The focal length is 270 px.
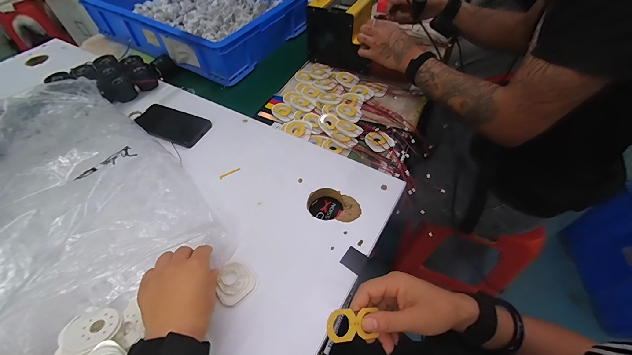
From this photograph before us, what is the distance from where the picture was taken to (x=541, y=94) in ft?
1.289

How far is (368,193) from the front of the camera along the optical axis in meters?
0.464

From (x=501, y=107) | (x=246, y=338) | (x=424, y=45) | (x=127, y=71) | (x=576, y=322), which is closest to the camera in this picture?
(x=246, y=338)

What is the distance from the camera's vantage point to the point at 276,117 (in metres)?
0.633

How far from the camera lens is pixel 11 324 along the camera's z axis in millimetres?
308

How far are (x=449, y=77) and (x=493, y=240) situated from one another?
1.578 ft

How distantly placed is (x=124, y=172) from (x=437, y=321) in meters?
0.469

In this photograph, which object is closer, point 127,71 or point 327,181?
point 327,181

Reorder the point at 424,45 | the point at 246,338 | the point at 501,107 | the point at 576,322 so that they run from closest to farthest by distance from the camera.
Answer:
the point at 246,338 → the point at 501,107 → the point at 424,45 → the point at 576,322

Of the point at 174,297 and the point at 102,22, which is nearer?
the point at 174,297

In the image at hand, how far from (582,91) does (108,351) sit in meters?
0.663

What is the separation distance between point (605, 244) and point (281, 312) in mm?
1137

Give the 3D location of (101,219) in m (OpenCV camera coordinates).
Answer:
(-0.284, 0.056, 0.362)

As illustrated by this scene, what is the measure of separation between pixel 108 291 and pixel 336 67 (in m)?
0.673

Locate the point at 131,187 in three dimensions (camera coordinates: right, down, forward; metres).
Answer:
(-0.278, 0.015, 0.413)

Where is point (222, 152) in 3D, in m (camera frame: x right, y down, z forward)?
(-0.184, -0.049, 0.538)

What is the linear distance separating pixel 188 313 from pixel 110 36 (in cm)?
100.8

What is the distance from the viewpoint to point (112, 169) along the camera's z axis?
0.409m

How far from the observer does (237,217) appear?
44.1 centimetres

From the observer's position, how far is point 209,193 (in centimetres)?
47.6

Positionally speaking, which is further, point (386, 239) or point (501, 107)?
point (386, 239)

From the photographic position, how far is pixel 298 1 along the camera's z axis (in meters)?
0.845

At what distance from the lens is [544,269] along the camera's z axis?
1052 millimetres
